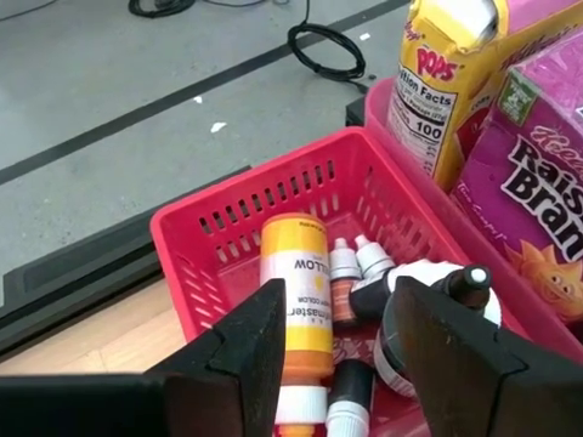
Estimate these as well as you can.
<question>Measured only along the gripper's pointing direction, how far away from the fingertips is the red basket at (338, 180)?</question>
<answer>106 mm.</answer>
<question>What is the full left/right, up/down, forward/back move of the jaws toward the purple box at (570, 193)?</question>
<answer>Right by 74 mm, up by 22 mm, forward by 22 mm.</answer>
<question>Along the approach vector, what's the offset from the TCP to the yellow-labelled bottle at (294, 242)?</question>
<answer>76 mm.</answer>
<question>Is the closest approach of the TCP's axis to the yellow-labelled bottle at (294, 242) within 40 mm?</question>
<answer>Yes.</answer>
